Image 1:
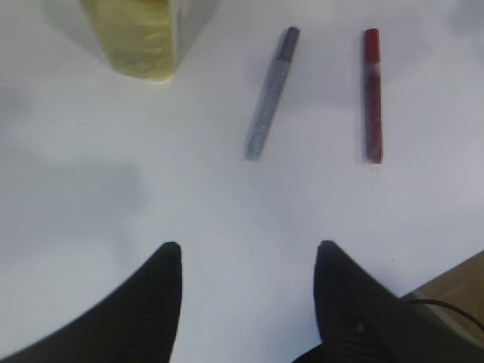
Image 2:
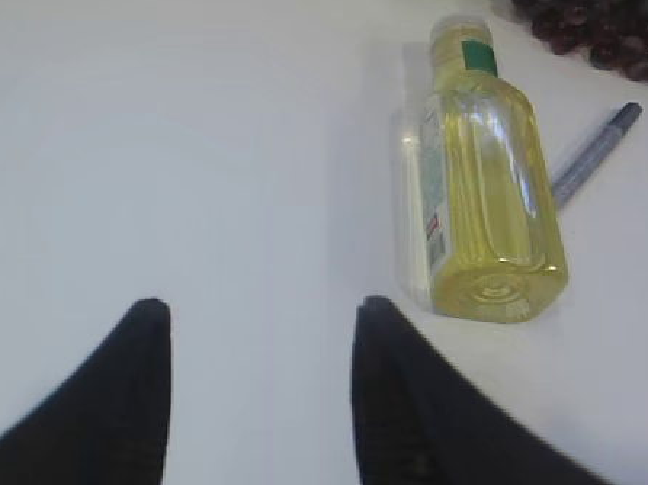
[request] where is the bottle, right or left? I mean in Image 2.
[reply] right
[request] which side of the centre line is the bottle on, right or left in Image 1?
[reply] left
